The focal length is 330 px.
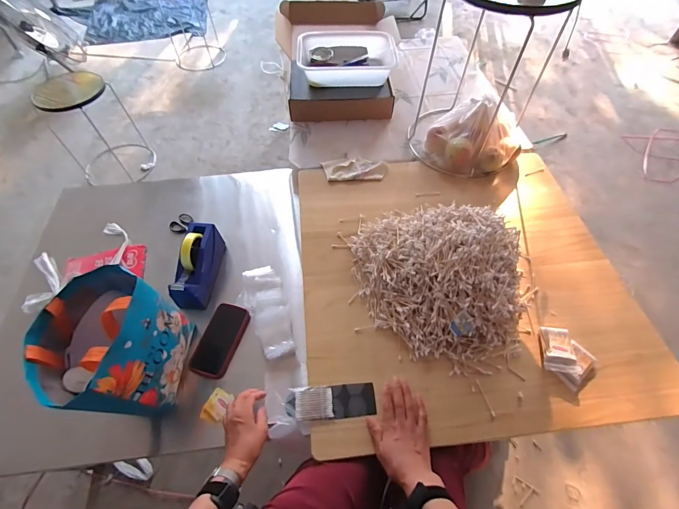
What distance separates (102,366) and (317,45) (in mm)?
1213

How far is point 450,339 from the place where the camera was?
28.30 inches

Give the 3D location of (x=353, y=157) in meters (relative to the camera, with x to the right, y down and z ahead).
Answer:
(0.045, -0.315, 1.082)

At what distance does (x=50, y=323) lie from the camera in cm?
58.6

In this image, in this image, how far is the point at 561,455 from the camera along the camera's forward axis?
3.532 ft

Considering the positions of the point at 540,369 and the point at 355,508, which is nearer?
the point at 355,508

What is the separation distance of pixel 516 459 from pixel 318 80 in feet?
4.730

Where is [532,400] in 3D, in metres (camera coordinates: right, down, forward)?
(0.389, 0.294, 0.671)

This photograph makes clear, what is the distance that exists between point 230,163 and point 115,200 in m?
0.872

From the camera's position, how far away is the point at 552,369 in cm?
68.9

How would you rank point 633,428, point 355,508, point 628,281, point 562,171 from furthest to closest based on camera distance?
1. point 562,171
2. point 628,281
3. point 633,428
4. point 355,508

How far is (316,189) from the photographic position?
1.007 m

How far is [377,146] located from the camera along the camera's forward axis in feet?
3.713

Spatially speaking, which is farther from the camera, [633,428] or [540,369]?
[633,428]

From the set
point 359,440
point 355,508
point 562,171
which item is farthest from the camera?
point 562,171

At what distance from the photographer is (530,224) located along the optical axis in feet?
3.136

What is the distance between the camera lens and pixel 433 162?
1078 mm

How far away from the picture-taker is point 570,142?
2139 mm

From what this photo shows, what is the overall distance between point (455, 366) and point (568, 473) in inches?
29.09

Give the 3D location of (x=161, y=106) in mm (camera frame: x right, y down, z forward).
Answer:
(-1212, -1008, 2263)

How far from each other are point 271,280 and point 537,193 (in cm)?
85.3

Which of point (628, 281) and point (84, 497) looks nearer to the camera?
point (84, 497)

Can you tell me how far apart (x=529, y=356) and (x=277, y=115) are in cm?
201.5
